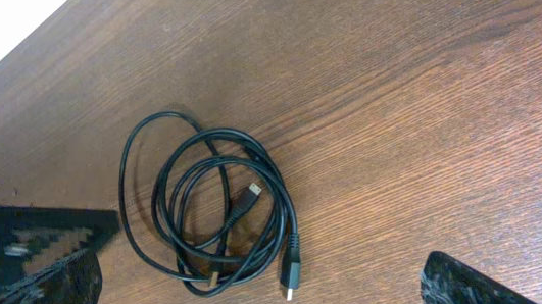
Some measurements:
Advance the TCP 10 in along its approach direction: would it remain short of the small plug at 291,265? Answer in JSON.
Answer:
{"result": false}
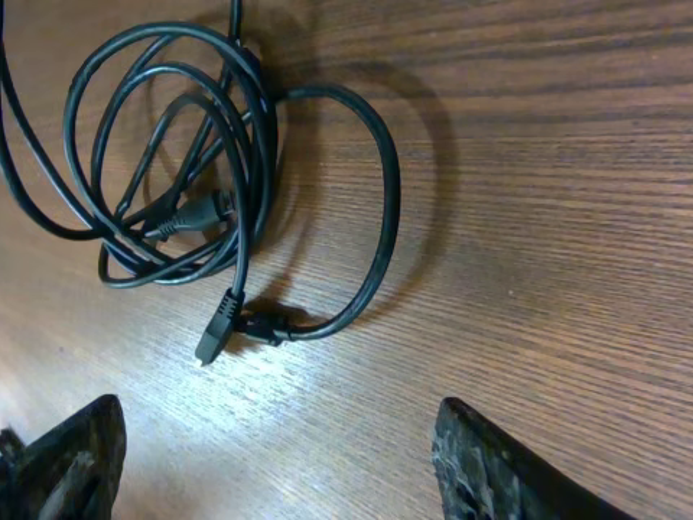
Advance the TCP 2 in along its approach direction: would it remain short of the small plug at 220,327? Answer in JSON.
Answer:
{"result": true}
